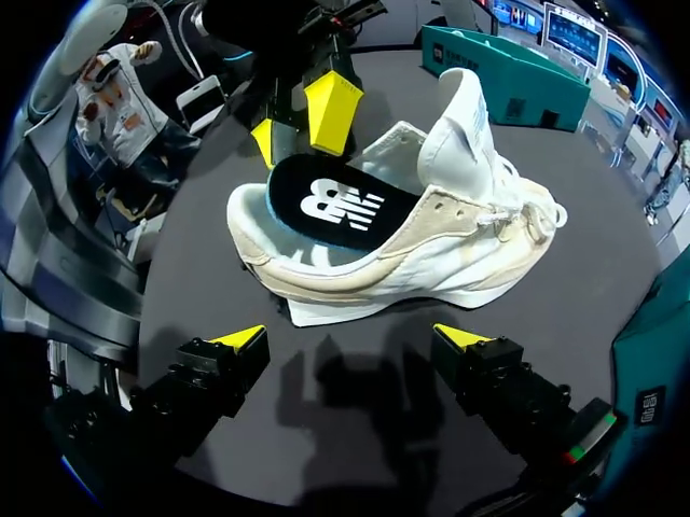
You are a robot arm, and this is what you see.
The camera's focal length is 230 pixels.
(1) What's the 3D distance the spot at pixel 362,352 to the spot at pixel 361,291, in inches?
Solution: Just about 2.8 inches.
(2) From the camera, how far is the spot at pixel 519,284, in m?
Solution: I'd estimate 0.177 metres.
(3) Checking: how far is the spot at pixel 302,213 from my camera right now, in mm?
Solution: 117 millimetres, roughly.
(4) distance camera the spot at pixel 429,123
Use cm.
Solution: That's 31.6 centimetres.
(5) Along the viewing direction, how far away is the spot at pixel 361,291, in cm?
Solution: Depth: 13.8 centimetres.
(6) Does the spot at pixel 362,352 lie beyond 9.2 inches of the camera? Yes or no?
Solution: no
